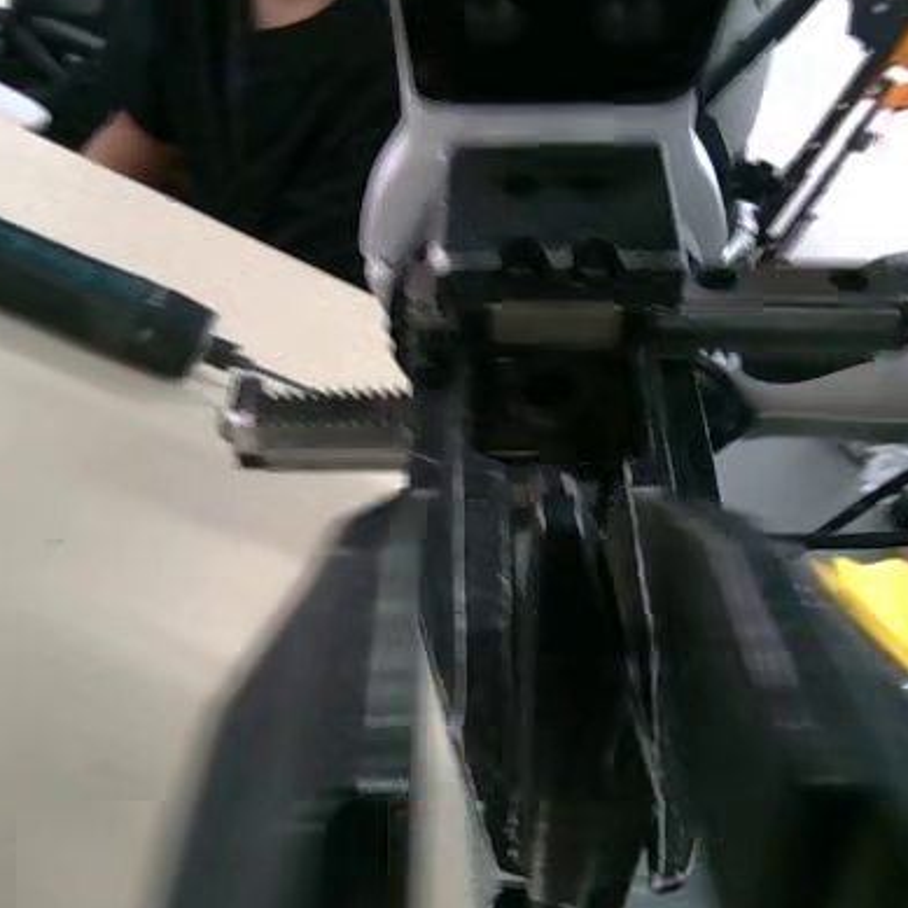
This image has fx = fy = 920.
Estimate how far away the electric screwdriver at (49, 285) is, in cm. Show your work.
Actual size: about 3.9 cm
Opposite edges: (34, 324), (65, 248)
Apparent size = sqrt((65 - 34)^2 + (324 - 248)^2) = 82 px
Depth = focal length * actual size / apparent size = 920 * 3.9 / 82 = 43.8 cm
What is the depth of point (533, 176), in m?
0.14
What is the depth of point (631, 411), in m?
0.13
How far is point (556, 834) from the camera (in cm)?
10.5
